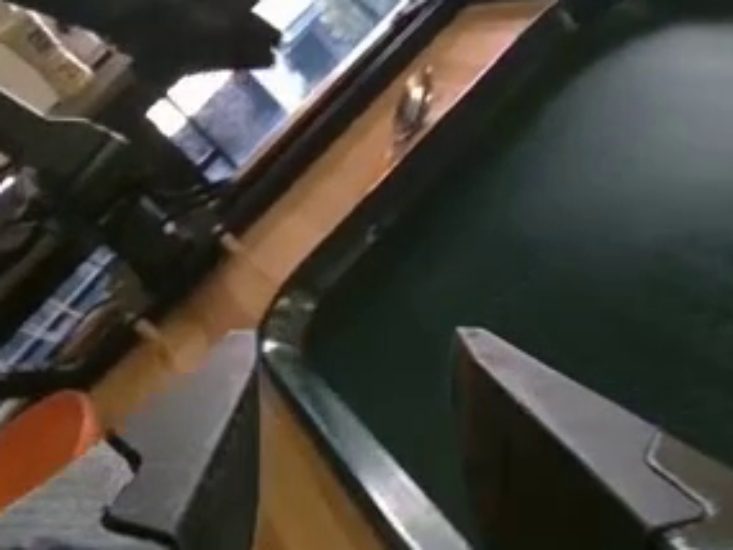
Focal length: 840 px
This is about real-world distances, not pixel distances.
How far is pixel (x=675, y=420) from pixel (x=569, y=417)? Answer: ~24.1 centimeters
What's the z-distance of pixel (x=569, y=417) from the camera? Answer: ~8.1 centimeters
How far into the scene is pixel (x=420, y=469), counting from the camera? Answer: ~37.3 centimeters
For pixel (x=675, y=420) and pixel (x=142, y=73), which is farther from the camera? Answer: pixel (x=142, y=73)
What's the length of the vector from pixel (x=466, y=37) to pixel (x=142, y=73)? Answer: ~29.9 centimeters
What is the depth value of pixel (x=466, y=37)? Answer: ~72.5 centimeters
How much distance separates the camera from pixel (x=111, y=466)? Answer: ~6.7 centimeters
Depth estimate for pixel (x=302, y=60), please. Answer: ~322.2 centimeters
